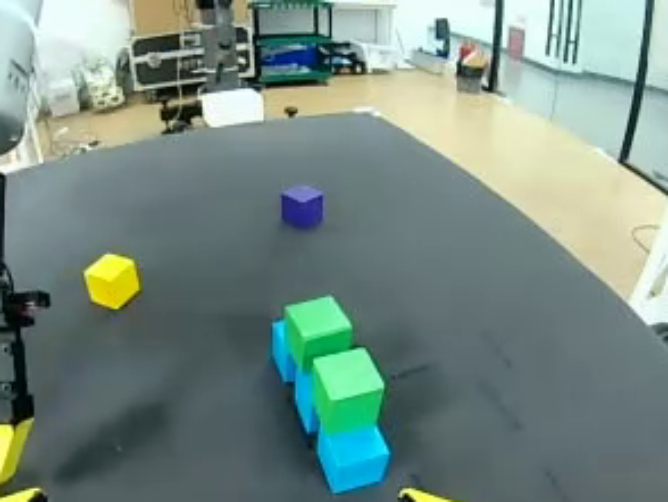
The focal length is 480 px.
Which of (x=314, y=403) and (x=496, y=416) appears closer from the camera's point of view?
(x=314, y=403)

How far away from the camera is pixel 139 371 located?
0.984 feet

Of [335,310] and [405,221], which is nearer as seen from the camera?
[335,310]

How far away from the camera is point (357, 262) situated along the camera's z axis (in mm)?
425

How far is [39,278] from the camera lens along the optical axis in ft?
1.25

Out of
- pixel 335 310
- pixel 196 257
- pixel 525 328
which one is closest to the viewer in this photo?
pixel 335 310

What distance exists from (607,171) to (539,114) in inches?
47.99

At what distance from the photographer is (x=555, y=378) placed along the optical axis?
0.32 meters

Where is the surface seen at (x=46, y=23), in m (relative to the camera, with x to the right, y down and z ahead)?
(-2.119, -1.926, 3.010)

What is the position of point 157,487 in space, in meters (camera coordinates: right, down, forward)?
(-0.094, 0.129, 0.227)

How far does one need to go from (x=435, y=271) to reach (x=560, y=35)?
4178 millimetres

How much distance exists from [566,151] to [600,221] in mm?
1074

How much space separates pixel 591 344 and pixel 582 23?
4.10m

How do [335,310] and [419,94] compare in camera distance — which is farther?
[419,94]

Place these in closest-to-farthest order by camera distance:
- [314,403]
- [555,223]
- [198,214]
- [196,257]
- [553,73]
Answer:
[314,403], [196,257], [198,214], [555,223], [553,73]

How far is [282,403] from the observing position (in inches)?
11.35

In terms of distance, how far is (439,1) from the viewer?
450.7 cm

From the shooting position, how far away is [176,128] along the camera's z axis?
104.00 inches

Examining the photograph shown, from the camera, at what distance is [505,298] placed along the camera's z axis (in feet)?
1.30

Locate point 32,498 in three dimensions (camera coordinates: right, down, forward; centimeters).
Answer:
(-6.5, 5.3, 7.9)

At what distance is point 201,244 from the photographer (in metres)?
0.44

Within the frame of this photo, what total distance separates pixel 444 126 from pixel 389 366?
123.09 inches

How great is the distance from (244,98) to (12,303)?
229.0 cm
